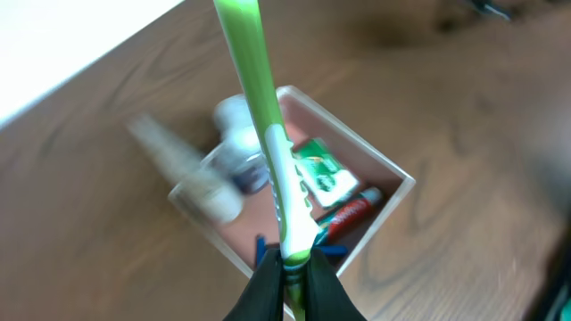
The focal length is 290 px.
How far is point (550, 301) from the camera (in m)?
0.345
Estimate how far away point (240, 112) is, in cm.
27.1
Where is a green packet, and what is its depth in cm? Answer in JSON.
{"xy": [330, 181], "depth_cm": 38.2}
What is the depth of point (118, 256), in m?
0.387
